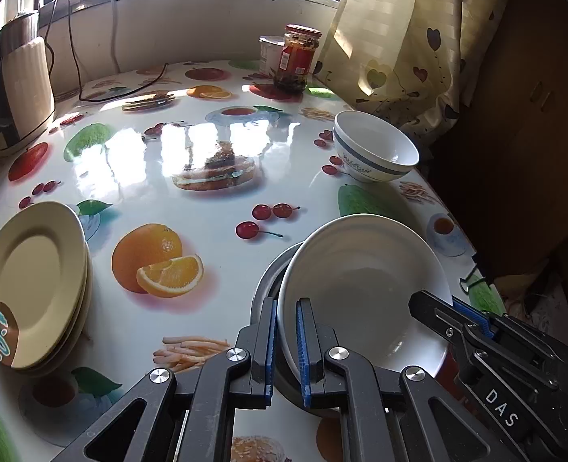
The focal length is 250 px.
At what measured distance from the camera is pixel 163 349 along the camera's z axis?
0.473 feet

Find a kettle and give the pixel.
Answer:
[15, 85]

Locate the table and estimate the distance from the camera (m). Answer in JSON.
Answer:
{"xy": [205, 153], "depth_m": 0.267}

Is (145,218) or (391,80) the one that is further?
(391,80)

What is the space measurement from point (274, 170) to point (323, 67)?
454 mm

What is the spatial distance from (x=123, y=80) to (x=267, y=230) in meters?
0.48

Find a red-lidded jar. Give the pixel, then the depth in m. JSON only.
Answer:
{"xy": [298, 59], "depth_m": 0.366}

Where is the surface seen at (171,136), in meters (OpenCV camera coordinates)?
(-0.142, -0.121, 0.275)

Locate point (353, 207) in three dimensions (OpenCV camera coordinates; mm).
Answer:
(77, -26, 266)

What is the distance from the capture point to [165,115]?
0.30 meters

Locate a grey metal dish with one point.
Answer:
(263, 283)

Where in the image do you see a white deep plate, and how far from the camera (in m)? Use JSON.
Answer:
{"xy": [362, 279], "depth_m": 0.154}

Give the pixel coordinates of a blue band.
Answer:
(360, 163)

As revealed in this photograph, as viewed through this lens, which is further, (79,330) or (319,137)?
(319,137)

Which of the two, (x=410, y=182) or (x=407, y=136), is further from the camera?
(x=407, y=136)

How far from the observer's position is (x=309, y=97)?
0.43m

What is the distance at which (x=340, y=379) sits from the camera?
68 mm

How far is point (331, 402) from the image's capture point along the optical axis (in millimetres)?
63

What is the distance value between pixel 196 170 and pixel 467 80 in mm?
995

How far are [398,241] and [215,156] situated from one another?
0.21 metres

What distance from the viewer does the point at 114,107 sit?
0.991 feet

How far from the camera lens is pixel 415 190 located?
317 millimetres

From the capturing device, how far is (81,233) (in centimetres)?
14.2
